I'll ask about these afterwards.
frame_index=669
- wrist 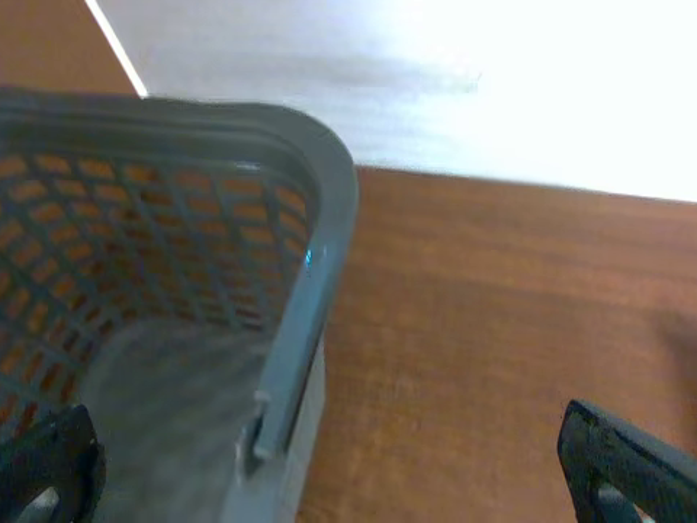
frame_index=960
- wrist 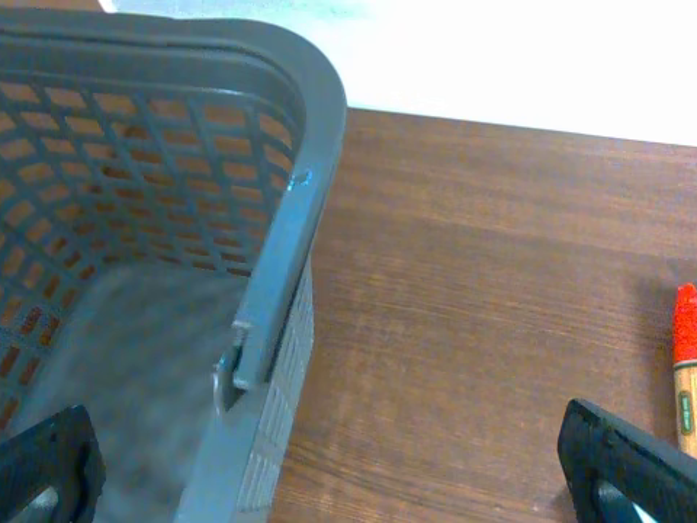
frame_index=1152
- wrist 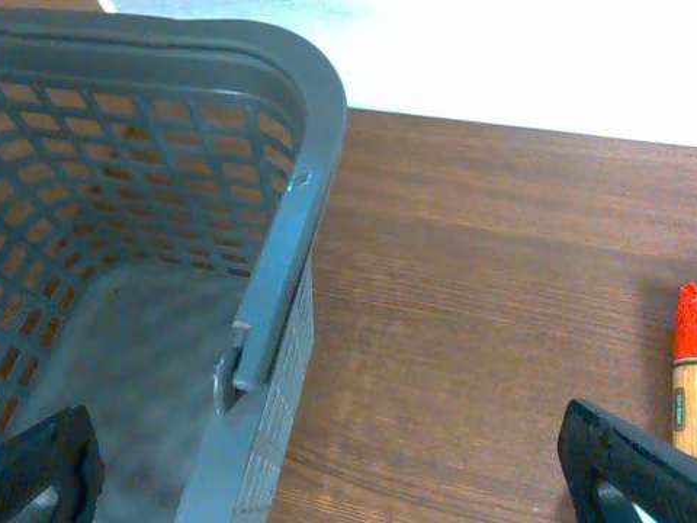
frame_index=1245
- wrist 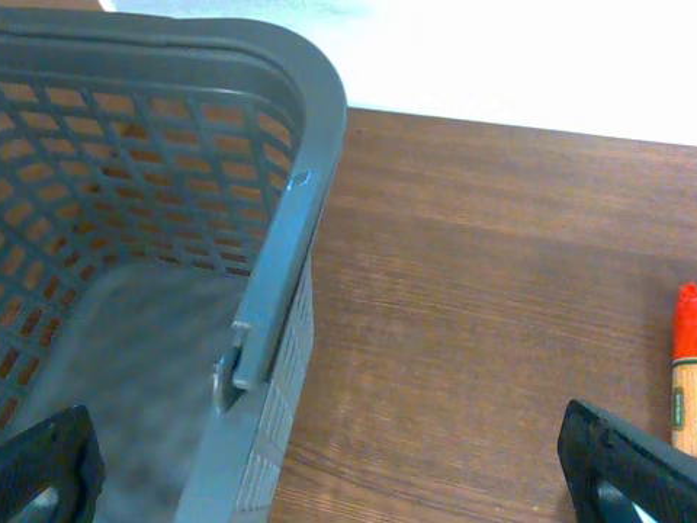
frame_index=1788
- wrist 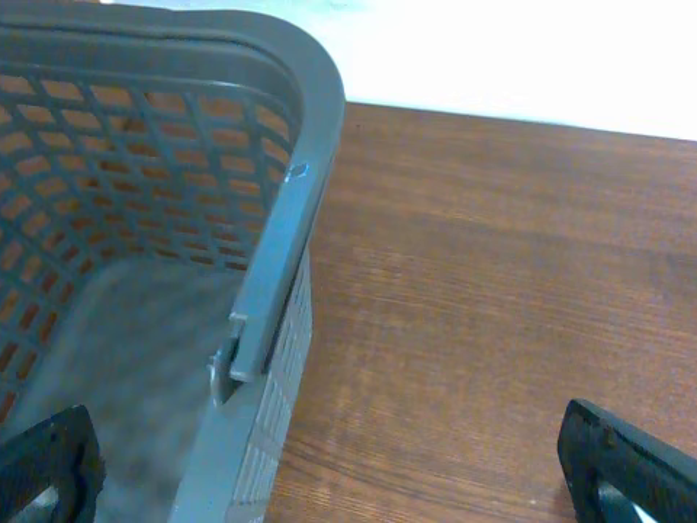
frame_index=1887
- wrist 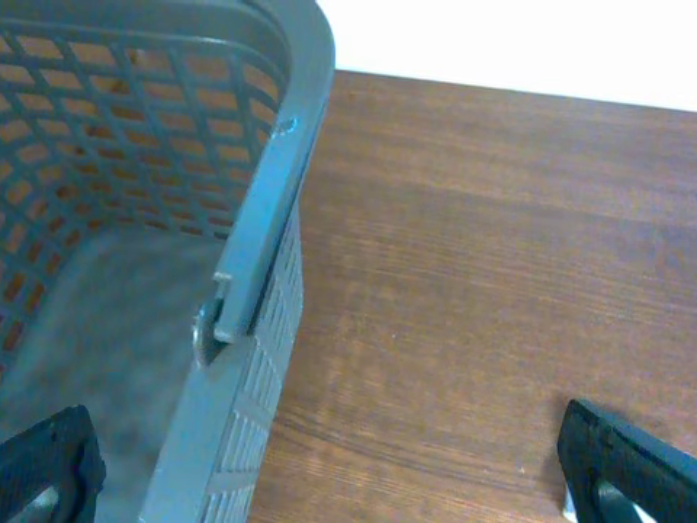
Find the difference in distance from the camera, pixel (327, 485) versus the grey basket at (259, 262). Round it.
22 cm.
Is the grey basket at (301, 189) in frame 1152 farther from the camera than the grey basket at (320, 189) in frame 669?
No.
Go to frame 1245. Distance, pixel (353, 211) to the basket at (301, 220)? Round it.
34 cm.
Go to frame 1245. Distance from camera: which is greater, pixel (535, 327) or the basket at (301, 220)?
Pixel (535, 327).
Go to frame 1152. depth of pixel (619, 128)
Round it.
53 cm.
